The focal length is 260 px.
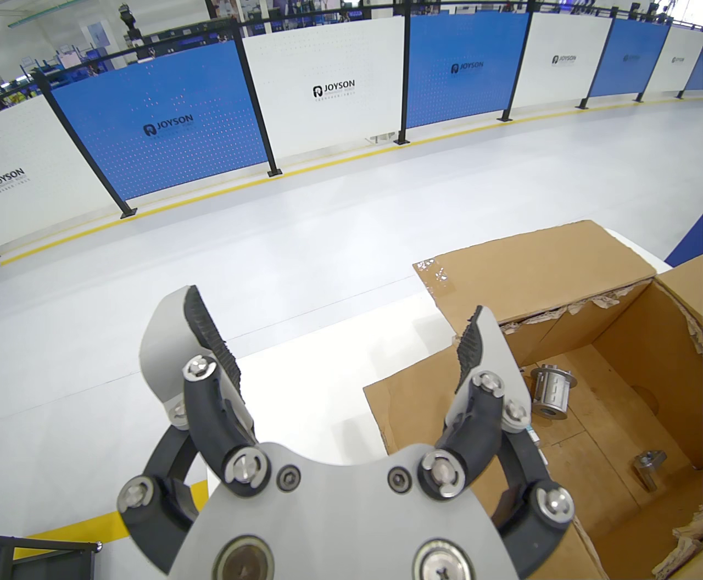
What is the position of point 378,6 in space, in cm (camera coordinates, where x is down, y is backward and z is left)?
(-241.9, -203.0, -30.8)

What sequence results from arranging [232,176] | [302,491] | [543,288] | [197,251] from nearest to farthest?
[302,491]
[543,288]
[197,251]
[232,176]

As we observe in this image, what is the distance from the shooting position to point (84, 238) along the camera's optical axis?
224.9 cm

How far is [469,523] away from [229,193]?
9.320 ft

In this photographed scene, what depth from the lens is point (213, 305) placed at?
1.547 meters

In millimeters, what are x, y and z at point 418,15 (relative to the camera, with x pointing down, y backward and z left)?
(-2470, -2139, -681)

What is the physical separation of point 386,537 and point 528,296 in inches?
12.79

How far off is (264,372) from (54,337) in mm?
1977

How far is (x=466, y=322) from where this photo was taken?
0.292 metres

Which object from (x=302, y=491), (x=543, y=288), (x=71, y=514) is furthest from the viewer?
(x=71, y=514)

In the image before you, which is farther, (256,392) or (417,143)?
(417,143)

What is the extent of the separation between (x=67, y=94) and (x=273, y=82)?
5.162 feet

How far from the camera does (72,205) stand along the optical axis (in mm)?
2242

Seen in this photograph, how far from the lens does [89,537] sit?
0.861m

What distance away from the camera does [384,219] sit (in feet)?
6.319

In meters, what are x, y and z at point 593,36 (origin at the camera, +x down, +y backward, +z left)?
(-3.061, -2.626, -2.974)

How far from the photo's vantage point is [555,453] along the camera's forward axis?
1.078ft

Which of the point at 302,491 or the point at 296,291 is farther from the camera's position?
the point at 296,291

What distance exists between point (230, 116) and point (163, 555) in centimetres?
286.7

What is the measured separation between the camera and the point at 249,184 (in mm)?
2555

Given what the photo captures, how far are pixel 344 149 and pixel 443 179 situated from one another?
1.150 m

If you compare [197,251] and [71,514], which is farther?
[197,251]

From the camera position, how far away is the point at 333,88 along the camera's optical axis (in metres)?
2.333
